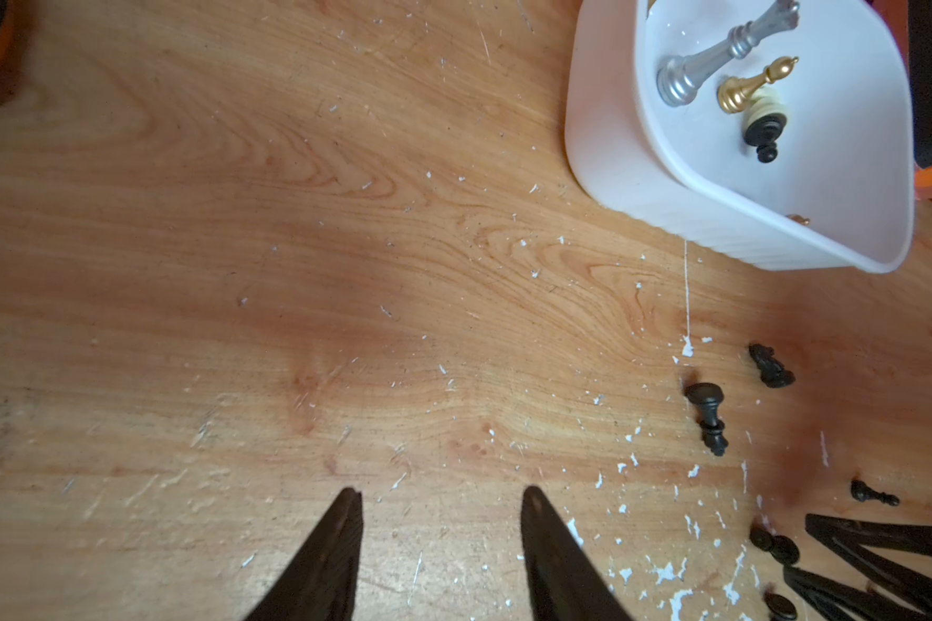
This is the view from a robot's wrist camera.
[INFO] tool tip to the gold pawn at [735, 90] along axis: 23.4cm
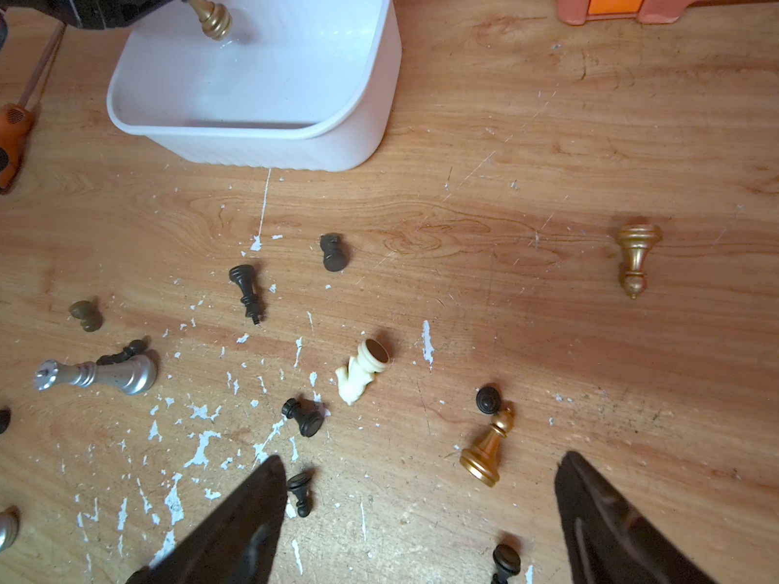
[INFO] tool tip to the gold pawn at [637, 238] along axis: 13.0cm
